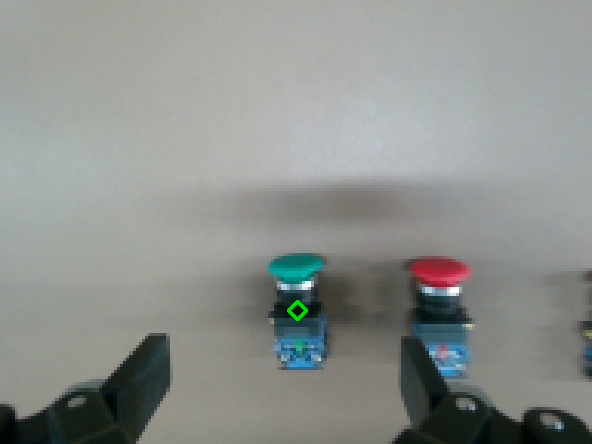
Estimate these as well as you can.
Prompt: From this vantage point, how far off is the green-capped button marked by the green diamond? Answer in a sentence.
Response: The green-capped button marked by the green diamond lies at roughly 28.1 cm from the camera.

